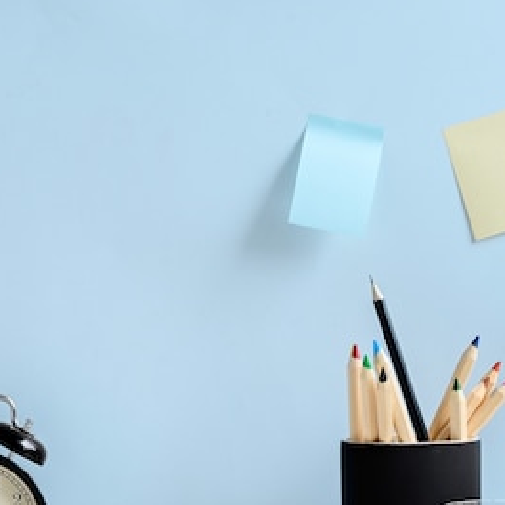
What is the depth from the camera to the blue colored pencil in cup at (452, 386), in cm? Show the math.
Edge pixels: (479, 335), (432, 439)
Actual size across the line of sight: about 10.1 cm
Apparent size = sqrt((479 - 432)^2 + (439 - 335)^2) = 114 px
Focal length: about 1240 px
Distance from the camera = focal length * actual size / apparent size = 1240 * 10.1 / 114 = 109.9 cm
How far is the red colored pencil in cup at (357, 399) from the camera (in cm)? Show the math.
Edge pixels: (353, 344), (358, 442)
Actual size across the line of sight: about 8.4 cm
Apparent size = sqrt((358 - 353)^2 + (442 - 344)^2) = 98 px
Distance from the camera = focal length * actual size / apparent size = 1240 * 8.4 / 98 = 106.3 cm
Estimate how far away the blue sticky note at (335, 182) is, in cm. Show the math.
Edge pixels: (347, 121), (326, 231)
Actual size across the line of sight: about 10.8 cm
Apparent size = sqrt((347 - 326)^2 + (231 - 121)^2) = 112 px
Distance from the camera = focal length * actual size / apparent size = 1240 * 10.8 / 112 = 119.6 cm
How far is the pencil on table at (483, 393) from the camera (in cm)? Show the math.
Edge pixels: (502, 362), (469, 421)
Actual size across the line of sight: about 6.0 cm
Apparent size = sqrt((502 - 469)^2 + (421 - 362)^2) = 68 px
Distance from the camera = focal length * actual size / apparent size = 1240 * 6.0 / 68 = 109.4 cm
